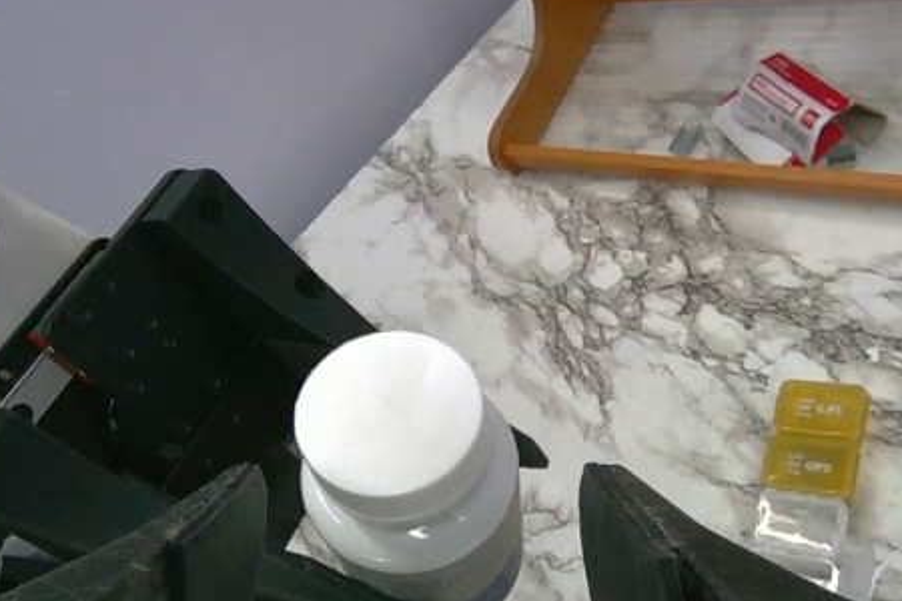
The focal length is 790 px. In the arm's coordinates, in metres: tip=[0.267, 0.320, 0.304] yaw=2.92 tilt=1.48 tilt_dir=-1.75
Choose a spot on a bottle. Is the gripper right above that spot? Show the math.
Bottle: pixel (407, 477)
Where the gripper would land: (428, 483)
Gap right in the image ≈ -0.003 m
Gap up in the image ≈ 0.000 m
Image right, in the arm's axes = (cos(yaw), sin(yaw)) = (cos(2.92), sin(2.92)) = (-0.976, 0.220)
Image up, in the arm's axes = (-sin(yaw), cos(yaw)) = (-0.220, -0.976)
Move = gap right × image right + gap up × image up = -0.003 × (-0.976, 0.220) + 0.000 × (-0.220, -0.976) = (0.003, -0.001) m
Target = tip + move = (0.267, 0.320) + (0.003, -0.001) = (0.270, 0.319) m
Distance to move = √(0.003² + (-0.001)²) = 0.003 m
Lined up (within 0.02 m)? 0.003 < 0.02, so yes
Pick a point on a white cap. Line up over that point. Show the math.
White cap: pixel (389, 409)
Where the gripper would land: (428, 483)
Gap right in the image ≈ -0.005 m
Gap up in the image ≈ 0.015 m
Image right, in the arm's axes = (cos(yaw), sin(yaw)) = (cos(2.92), sin(2.92)) = (-0.976, 0.220)
Image up, in the arm's axes = (-sin(yaw), cos(yaw)) = (-0.220, -0.976)
Move = gap right × image right + gap up × image up = -0.005 × (-0.976, 0.220) + 0.015 × (-0.220, -0.976) = (0.002, -0.016) m
Target = tip + move = (0.267, 0.320) + (0.002, -0.016) = (0.269, 0.304) m
Distance to move = √(0.002² + (-0.016)²) = 0.016 m
Lined up before the move (within 0.02 m)? 0.016 < 0.02, so yes
